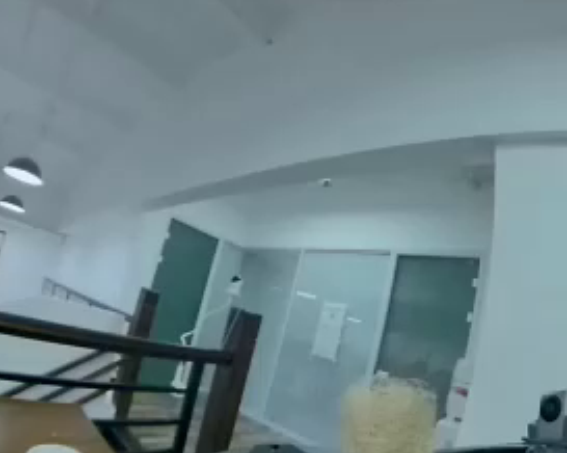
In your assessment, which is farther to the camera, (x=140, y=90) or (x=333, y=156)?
(x=140, y=90)

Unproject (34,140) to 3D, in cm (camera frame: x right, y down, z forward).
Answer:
(-418.8, -165.0, 455.0)

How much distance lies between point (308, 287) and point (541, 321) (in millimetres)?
3159

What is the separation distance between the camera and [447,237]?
3092mm

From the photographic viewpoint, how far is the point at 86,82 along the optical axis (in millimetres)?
3568

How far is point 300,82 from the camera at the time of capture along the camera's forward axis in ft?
7.20

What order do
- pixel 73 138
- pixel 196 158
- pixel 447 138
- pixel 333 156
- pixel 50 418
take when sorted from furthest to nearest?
pixel 73 138 → pixel 196 158 → pixel 333 156 → pixel 447 138 → pixel 50 418

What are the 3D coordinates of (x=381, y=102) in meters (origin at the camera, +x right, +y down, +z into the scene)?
(0.523, -0.680, 1.668)

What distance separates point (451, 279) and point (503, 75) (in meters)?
2.19

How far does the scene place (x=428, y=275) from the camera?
3100 millimetres

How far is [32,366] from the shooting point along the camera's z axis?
1951 mm

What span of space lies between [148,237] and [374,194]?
9.474 ft

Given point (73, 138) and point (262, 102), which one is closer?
point (262, 102)

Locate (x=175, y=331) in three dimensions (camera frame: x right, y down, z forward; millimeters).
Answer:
(-1483, 1401, 3955)

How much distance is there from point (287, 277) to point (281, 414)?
1796 millimetres

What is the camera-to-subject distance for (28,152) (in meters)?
4.78

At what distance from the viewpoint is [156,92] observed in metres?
3.78

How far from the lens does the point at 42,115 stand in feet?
13.29

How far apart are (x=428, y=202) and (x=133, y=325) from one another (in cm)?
325.1

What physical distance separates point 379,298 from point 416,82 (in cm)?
235.3

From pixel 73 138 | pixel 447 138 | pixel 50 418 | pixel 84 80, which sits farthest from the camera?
pixel 73 138

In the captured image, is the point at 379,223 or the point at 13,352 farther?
the point at 379,223

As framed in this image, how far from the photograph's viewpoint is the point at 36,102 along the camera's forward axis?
380.6 cm
